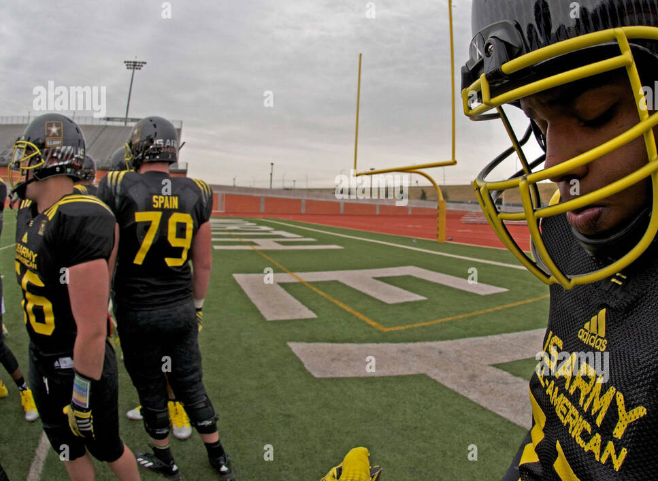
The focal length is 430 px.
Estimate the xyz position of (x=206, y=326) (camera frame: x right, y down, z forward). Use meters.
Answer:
(-1.67, 1.19, 6.25)

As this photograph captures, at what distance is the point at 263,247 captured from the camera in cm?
1484

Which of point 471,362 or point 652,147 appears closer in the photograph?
point 652,147

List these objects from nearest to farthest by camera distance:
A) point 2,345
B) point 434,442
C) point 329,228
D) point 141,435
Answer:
point 434,442
point 141,435
point 2,345
point 329,228

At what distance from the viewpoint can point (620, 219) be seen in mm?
818

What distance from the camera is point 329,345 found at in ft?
17.6

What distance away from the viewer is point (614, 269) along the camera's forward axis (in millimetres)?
754

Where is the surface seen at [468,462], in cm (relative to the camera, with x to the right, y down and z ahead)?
(97, 153, 296)

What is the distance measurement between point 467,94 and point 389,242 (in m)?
16.1

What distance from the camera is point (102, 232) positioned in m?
2.50

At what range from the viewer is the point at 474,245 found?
15.8 m

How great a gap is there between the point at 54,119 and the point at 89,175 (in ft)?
10.7

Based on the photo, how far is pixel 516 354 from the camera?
4.87m

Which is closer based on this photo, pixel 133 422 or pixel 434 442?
pixel 434 442

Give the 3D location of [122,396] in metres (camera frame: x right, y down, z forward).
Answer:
(-1.93, 1.47, 4.36)

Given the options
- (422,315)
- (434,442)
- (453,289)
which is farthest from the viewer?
(453,289)

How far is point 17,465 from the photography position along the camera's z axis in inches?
130

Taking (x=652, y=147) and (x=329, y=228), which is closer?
(x=652, y=147)

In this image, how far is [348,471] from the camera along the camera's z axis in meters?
1.23

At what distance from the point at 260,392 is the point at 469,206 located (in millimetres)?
39794

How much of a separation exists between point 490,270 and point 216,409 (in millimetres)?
7989

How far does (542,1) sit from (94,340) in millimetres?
2548

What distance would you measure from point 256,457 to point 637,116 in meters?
3.30
